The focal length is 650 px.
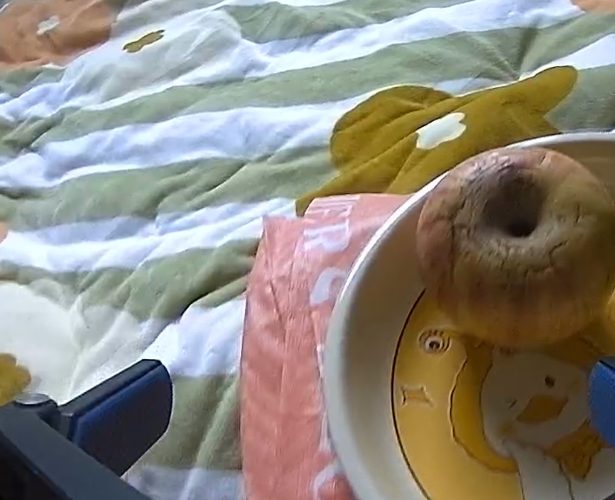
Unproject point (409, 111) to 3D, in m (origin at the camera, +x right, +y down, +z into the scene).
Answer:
(0.102, -0.140, 0.644)

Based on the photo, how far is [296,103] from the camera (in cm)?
70.3

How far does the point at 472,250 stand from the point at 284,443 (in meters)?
0.098

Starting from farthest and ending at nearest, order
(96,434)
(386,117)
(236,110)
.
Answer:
(236,110)
(386,117)
(96,434)

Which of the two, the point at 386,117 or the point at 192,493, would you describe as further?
the point at 386,117

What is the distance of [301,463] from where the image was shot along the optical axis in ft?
0.734

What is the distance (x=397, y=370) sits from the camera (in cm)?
24.2

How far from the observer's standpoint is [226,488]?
44.8cm

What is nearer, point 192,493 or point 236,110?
point 192,493

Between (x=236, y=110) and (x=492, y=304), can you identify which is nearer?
(x=492, y=304)

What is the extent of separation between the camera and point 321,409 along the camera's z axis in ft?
0.774

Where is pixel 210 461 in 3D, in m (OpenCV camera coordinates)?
(-0.074, 0.156, 0.461)

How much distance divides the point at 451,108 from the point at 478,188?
43.3cm

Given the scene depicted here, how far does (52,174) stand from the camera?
75.1 cm

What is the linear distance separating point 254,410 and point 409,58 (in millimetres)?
543

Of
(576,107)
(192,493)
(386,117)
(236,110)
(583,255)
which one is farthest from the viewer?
(236,110)

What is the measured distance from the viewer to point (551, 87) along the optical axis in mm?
585

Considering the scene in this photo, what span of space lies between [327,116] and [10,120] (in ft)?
1.551

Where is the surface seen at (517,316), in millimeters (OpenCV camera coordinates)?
(66, 22, 199)

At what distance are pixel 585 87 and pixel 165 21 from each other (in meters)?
0.589

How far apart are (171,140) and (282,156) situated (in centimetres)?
14.1

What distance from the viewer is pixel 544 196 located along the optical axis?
0.203 m

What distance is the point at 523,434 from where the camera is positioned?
215mm
